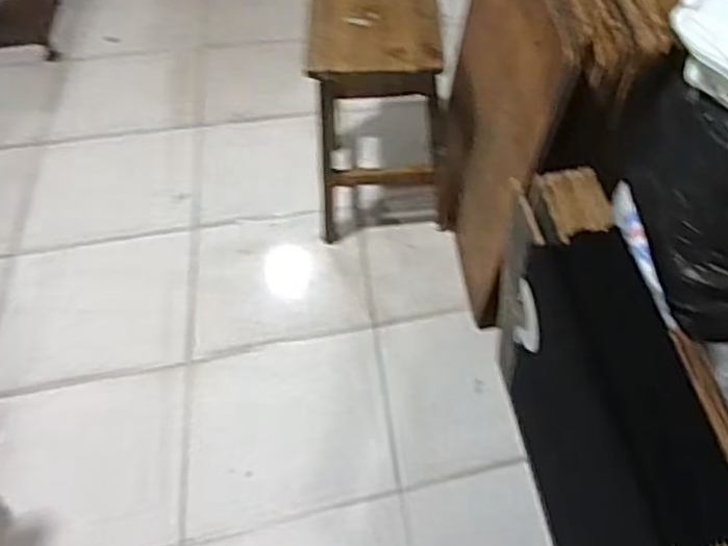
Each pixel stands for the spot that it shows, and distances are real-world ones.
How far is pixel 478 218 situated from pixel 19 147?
1346 millimetres

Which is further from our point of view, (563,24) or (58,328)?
(58,328)

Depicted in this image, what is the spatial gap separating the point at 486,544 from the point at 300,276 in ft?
2.647

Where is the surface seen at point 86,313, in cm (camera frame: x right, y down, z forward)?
(-60.9, 7.7, 200.5)

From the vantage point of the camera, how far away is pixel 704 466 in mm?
907

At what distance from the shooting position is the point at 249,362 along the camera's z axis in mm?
1823

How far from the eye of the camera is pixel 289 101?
2.499m

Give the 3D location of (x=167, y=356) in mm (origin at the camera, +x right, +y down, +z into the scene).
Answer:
(-407, 173, 1877)

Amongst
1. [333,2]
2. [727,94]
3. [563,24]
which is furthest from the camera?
[333,2]

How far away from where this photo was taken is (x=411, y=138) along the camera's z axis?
2324mm

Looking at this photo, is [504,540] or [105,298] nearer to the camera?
[504,540]

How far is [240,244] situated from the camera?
2.076 metres

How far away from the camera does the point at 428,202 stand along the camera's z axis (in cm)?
216.5

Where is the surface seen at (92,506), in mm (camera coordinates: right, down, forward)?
(-486, 436, 1691)

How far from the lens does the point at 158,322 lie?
6.383 feet

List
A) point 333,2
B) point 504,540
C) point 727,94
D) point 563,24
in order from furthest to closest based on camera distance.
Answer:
point 333,2
point 504,540
point 563,24
point 727,94

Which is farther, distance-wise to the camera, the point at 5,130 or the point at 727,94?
the point at 5,130

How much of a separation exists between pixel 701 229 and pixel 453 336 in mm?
902

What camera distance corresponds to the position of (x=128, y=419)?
5.868ft

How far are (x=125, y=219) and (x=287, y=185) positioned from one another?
40.8 cm

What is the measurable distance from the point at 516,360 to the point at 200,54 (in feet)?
5.532

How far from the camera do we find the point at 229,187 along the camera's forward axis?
222.6 centimetres

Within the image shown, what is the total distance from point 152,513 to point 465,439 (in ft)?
2.007
